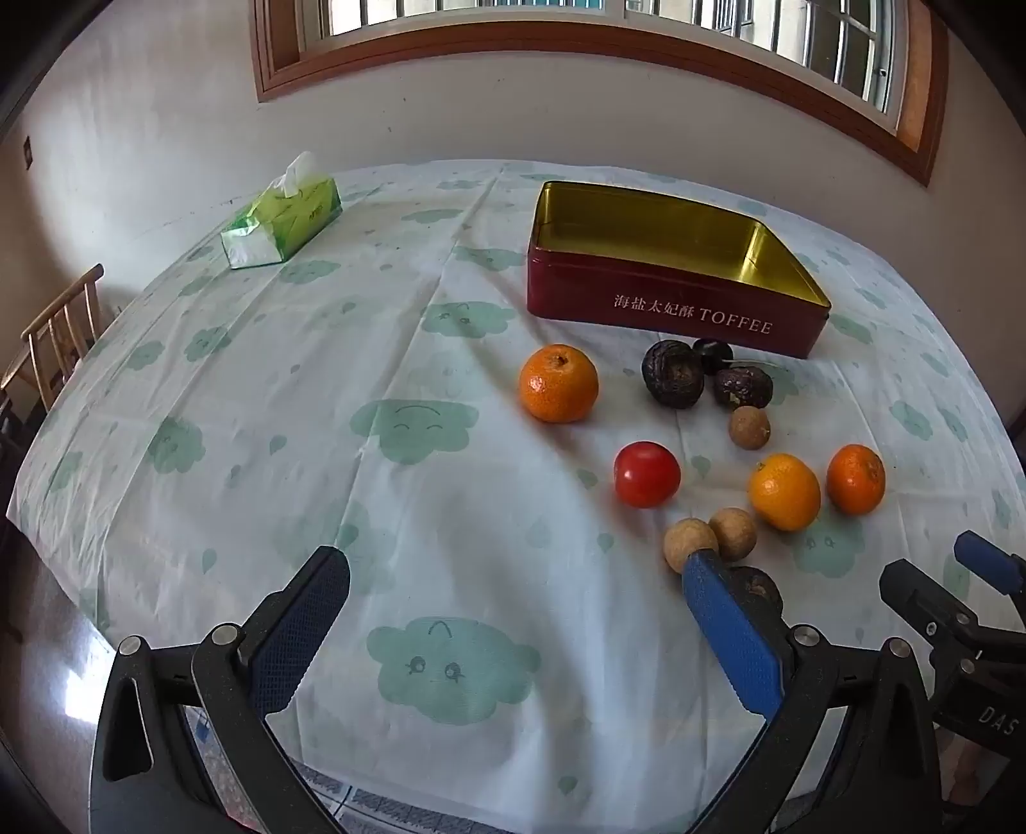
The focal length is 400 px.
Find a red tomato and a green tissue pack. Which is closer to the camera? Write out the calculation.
Red tomato: pixel (646, 470), depth ≈ 16.3 cm
Green tissue pack: pixel (297, 204), depth ≈ 33.7 cm
Compare the depths: 16.3 < 33.7
Answer: red tomato
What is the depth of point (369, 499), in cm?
17.9
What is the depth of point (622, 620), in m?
0.145
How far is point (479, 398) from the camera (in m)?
0.218
